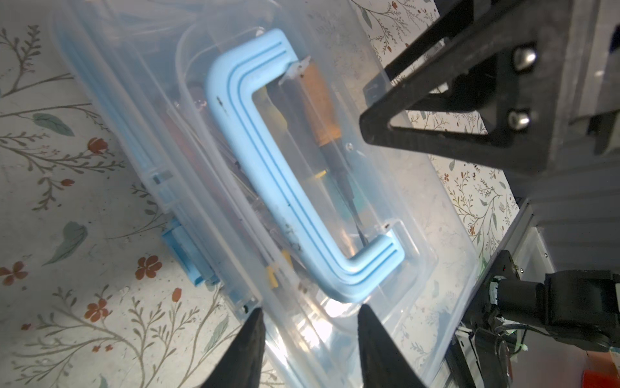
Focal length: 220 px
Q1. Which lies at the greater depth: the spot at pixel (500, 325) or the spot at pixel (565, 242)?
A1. spot at pixel (565, 242)

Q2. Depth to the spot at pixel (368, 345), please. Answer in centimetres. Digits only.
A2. 7.6

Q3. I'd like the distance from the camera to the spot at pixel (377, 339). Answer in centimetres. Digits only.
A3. 7.4

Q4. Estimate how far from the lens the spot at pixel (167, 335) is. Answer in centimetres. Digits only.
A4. 16.5

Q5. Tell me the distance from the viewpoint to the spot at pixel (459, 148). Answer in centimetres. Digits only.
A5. 10.2

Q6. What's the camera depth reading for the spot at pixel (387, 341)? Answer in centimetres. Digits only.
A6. 7.2

